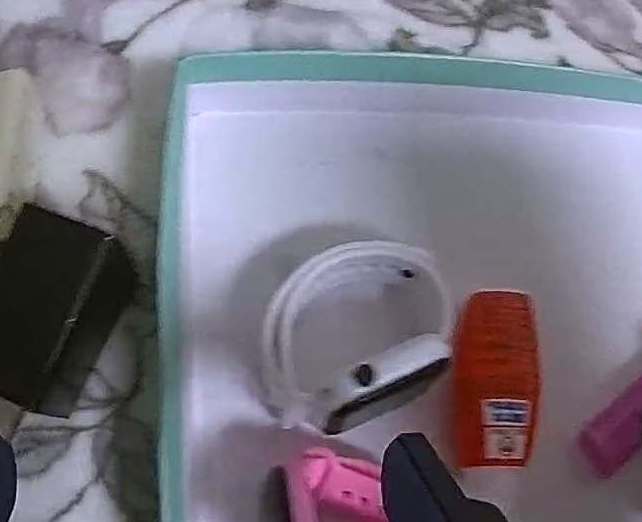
From the camera, how far is the spot at (118, 320)? Give it in metres. Just the number.
0.173
What's the range from the camera to the spot at (282, 0)? Give it in metres. Just the number.
0.229
Say the depth of the spot at (494, 96). Give it in metres. Just the number.
0.215
What's nearer the camera in this picture, the spot at (83, 382) or the spot at (32, 378)?
spot at (32, 378)
Can you tell how far the spot at (125, 212) is from the camera? Give it in metres. Just the number.
0.192
What depth does the camera see the spot at (338, 57) at? Give it in metres. Just the number.
0.191
